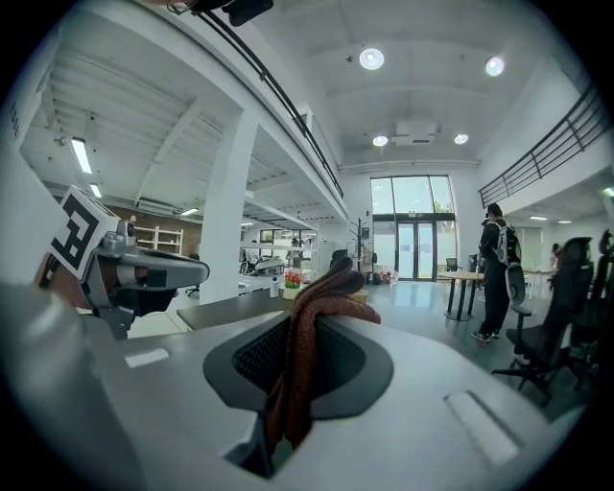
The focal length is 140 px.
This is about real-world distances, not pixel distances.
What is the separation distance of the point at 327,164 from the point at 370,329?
4.475 metres

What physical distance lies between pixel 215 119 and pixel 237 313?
2213 mm

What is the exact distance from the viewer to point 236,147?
1.004 meters

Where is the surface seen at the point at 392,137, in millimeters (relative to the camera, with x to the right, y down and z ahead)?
(2992, -3530, 3904)

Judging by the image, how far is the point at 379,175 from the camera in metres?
5.386

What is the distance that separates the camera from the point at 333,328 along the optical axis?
77 mm

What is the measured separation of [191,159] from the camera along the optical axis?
2.031m

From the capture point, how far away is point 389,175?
5196mm

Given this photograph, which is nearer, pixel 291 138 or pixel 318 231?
pixel 291 138

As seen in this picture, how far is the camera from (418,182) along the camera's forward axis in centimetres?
472.8

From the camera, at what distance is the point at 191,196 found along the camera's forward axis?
360.0 centimetres

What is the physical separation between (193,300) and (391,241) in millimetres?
6690

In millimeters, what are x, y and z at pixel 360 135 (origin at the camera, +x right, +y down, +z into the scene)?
(2022, -3890, 4503)

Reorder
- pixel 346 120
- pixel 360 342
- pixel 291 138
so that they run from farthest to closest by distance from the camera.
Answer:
pixel 346 120
pixel 291 138
pixel 360 342

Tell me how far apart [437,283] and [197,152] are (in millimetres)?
7748

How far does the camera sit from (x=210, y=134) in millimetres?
1574

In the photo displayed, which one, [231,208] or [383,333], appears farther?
[231,208]

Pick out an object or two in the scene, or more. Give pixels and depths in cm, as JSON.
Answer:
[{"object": "cloth", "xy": [309, 336], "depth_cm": 8.7}]
